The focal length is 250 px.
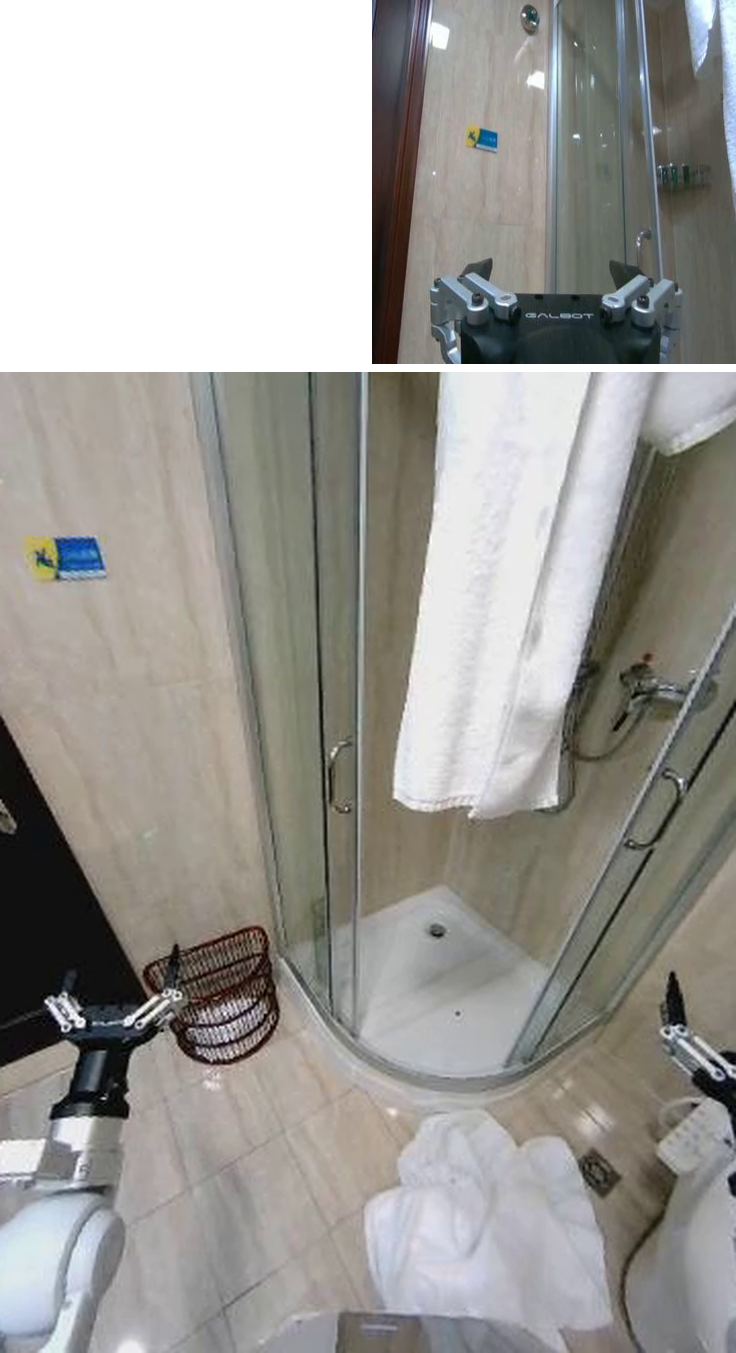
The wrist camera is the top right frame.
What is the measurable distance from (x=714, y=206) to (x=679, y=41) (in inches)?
31.25

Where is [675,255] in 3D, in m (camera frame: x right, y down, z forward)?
(0.687, 0.313, 1.436)

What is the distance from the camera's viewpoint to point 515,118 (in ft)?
3.349

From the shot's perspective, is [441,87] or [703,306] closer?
[441,87]

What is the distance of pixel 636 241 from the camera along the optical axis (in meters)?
0.667

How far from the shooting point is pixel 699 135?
1.402 m

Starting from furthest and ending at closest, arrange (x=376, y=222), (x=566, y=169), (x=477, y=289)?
(x=566, y=169)
(x=376, y=222)
(x=477, y=289)

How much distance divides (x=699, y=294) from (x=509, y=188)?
3.500 ft

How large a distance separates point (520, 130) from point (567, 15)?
0.495 metres

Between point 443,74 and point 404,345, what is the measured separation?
2.342 feet

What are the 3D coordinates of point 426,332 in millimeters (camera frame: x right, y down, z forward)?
(-408, 361, 746)

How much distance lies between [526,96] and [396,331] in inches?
31.28

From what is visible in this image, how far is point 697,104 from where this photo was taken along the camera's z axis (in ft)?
4.689

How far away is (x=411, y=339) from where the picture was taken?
0.724m

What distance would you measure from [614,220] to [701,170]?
83.3 centimetres

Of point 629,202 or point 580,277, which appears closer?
point 629,202

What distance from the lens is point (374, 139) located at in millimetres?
825

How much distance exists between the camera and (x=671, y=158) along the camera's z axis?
1533mm

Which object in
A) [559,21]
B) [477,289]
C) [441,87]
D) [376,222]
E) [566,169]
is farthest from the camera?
[559,21]

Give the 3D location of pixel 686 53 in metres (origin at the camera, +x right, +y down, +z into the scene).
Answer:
(0.782, -0.570, 1.504)

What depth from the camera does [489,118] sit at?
96.7cm

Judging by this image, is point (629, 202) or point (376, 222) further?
point (376, 222)

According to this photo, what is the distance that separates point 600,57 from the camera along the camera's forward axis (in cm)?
93.1
